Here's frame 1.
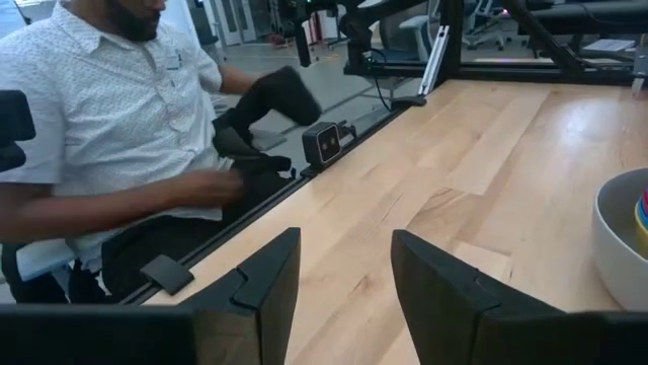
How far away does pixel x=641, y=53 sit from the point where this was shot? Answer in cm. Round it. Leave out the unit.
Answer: 61
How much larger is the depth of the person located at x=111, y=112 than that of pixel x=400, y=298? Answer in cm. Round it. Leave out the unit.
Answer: 36
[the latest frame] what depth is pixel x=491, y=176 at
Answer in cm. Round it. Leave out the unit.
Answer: 39
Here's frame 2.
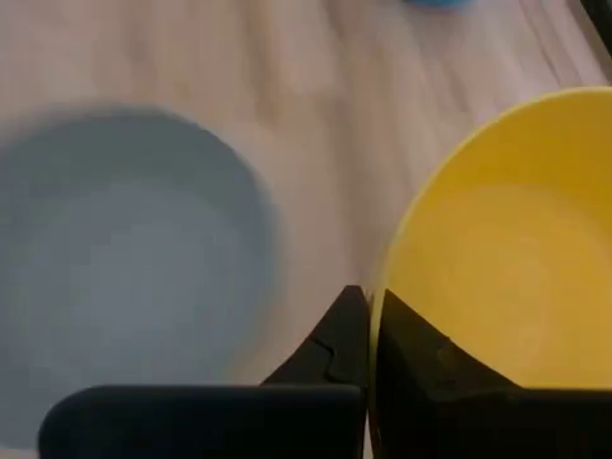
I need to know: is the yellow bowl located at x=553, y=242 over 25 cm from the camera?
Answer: no
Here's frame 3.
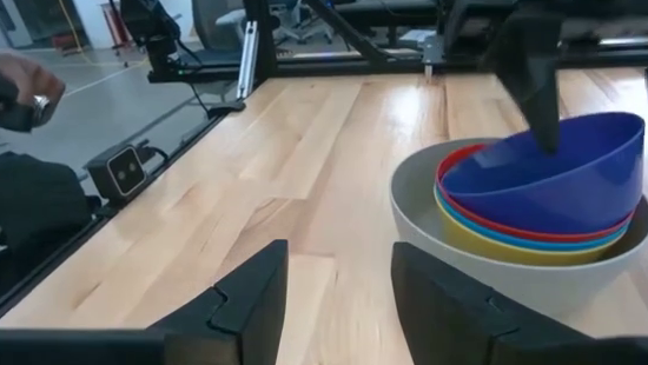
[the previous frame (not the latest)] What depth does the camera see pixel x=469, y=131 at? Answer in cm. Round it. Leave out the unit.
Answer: 31
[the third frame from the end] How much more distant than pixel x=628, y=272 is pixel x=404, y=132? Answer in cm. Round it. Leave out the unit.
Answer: 32
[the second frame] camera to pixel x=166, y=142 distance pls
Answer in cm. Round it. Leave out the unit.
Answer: 23
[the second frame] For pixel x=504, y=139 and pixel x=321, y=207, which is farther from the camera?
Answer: pixel x=321, y=207
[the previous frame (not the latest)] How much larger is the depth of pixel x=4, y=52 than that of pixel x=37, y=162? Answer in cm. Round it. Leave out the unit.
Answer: 8
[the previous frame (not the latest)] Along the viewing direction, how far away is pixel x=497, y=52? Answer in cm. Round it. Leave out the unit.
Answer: 35
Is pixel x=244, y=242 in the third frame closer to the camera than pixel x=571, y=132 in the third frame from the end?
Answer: yes
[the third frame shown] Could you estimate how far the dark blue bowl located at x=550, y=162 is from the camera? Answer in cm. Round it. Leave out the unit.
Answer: 26
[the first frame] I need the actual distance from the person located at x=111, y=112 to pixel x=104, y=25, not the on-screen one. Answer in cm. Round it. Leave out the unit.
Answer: 12
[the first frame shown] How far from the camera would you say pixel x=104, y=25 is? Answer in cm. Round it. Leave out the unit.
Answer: 45
